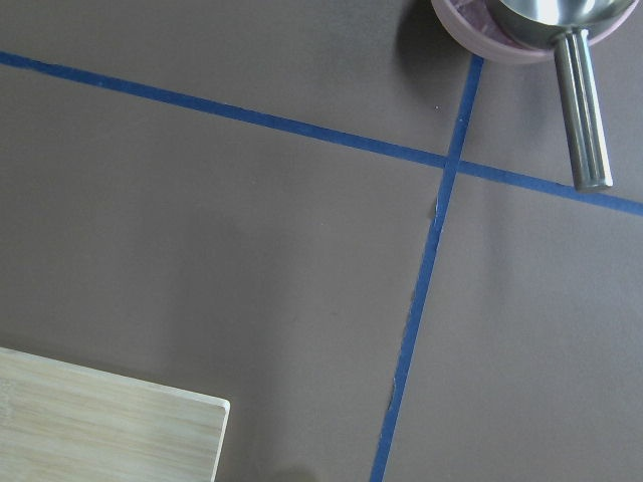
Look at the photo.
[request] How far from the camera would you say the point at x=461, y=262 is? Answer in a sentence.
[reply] The distance between the lens and the point at x=461, y=262 is 37.5 centimeters.
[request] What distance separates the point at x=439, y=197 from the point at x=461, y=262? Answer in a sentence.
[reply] A straight line from the point at x=439, y=197 to the point at x=461, y=262 would be 5.6 centimeters long.
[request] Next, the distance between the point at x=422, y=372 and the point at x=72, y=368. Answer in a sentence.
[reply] The distance of the point at x=422, y=372 from the point at x=72, y=368 is about 27.6 centimeters.
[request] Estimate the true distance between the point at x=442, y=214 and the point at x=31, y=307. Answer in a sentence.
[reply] The point at x=442, y=214 and the point at x=31, y=307 sit about 33.8 centimeters from each other.
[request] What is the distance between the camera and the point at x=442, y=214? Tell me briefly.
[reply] The depth at the point at x=442, y=214 is 37.5 centimeters.
